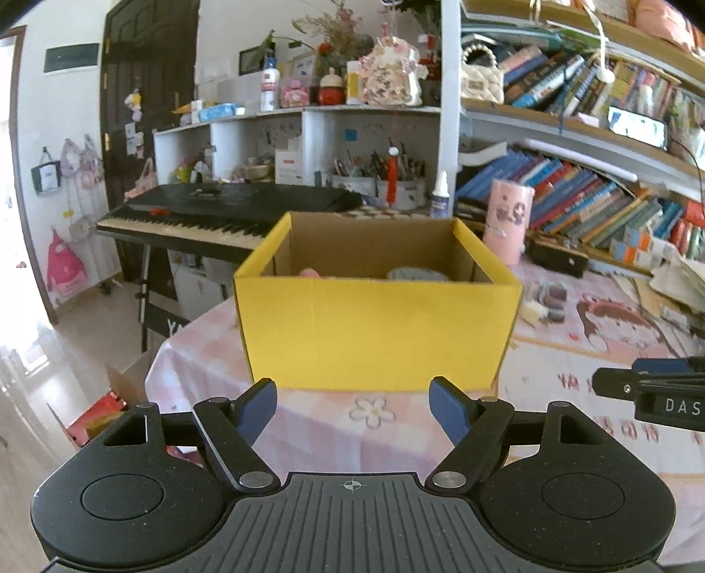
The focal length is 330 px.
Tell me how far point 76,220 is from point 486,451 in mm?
2610

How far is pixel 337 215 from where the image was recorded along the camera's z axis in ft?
1.416

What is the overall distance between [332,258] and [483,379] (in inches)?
10.40

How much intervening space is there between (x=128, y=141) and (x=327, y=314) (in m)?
2.145

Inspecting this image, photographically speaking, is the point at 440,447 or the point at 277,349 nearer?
the point at 440,447

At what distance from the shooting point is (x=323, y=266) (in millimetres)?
466

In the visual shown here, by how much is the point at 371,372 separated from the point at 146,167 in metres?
1.884

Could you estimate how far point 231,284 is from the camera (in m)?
1.201

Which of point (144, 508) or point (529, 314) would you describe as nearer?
point (144, 508)

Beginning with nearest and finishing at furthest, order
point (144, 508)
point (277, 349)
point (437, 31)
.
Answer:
point (144, 508) → point (277, 349) → point (437, 31)

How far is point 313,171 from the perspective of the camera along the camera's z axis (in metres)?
0.931

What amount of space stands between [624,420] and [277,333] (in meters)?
0.371

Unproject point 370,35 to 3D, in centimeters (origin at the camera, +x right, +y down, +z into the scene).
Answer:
(4.9, -81.7, 76.0)

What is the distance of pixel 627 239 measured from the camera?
1.904 ft

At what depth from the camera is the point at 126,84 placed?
1338mm

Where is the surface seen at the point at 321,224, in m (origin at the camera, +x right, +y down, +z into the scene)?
(-0.045, -0.107, 0.437)

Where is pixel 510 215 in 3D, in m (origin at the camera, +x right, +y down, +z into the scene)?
(0.291, -0.164, 0.554)

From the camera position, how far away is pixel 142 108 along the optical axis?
4.468 feet

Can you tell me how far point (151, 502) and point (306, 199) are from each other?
2.640ft

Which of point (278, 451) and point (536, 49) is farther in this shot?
point (536, 49)

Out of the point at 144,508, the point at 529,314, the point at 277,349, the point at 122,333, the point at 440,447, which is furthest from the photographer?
the point at 122,333

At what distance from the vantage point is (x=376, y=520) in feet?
0.160

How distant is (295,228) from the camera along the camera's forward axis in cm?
44.0
